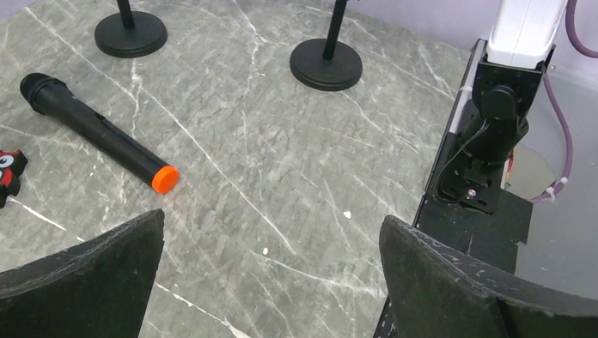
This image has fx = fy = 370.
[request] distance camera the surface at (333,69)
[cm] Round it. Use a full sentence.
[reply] The camera's distance to the surface at (333,69) comes out to 57 cm.
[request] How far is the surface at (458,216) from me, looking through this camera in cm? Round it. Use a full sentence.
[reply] From where the picture was taken, the surface at (458,216) is about 45 cm away.
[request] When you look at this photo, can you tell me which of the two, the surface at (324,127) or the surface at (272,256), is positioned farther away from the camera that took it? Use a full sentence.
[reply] Of the surface at (324,127) and the surface at (272,256), the camera is farther from the surface at (324,127).
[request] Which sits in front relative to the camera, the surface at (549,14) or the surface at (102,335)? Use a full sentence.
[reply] The nearer to the camera, of the surface at (549,14) and the surface at (102,335), is the surface at (102,335).
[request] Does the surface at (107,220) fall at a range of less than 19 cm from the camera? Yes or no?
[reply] no
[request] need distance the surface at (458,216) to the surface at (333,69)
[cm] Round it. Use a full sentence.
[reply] The segment joining the surface at (458,216) and the surface at (333,69) has a length of 28 cm.
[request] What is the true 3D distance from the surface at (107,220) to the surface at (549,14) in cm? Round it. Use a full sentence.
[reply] The distance from the surface at (107,220) to the surface at (549,14) is 49 cm.
